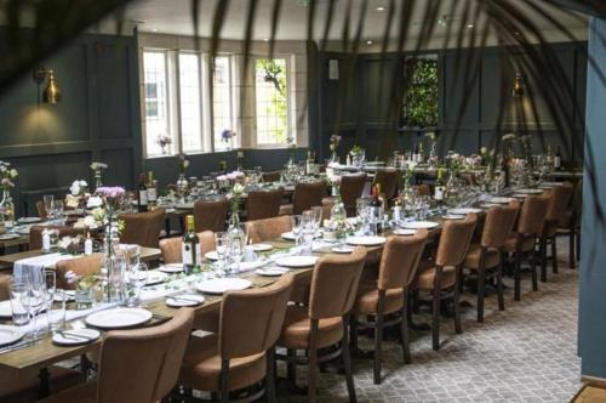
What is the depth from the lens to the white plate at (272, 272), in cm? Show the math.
Edges: (255, 271), (288, 271)
True span parallel to the image plane ~ 18.8 cm
Span in the image = 288 - 255 = 33 px
Focal length ~ 780 px
Depth = focal length * true span / span in the image = 780 * 18.8 / 33 = 444.4 cm
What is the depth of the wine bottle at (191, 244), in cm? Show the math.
Edges: (189, 214), (192, 273)
True span parallel to the image plane ~ 33.3 cm
Span in the image = sqrt((192 - 189)**2 + (273 - 214)**2) = 59 px
Depth = focal length * true span / span in the image = 780 * 33.3 / 59 = 440.2 cm
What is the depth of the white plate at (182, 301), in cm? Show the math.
Edges: (165, 301), (204, 299)
True span parallel to the image plane ~ 19.2 cm
Span in the image = sqrt((204 - 165)**2 + (301 - 299)**2) = 39 px
Depth = focal length * true span / span in the image = 780 * 19.2 / 39 = 384.0 cm
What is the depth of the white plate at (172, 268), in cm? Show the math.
Edges: (158, 268), (183, 267)
True span parallel to the image plane ~ 14.6 cm
Span in the image = sqrt((183 - 158)**2 + (268 - 267)**2) = 25 px
Depth = focal length * true span / span in the image = 780 * 14.6 / 25 = 455.5 cm
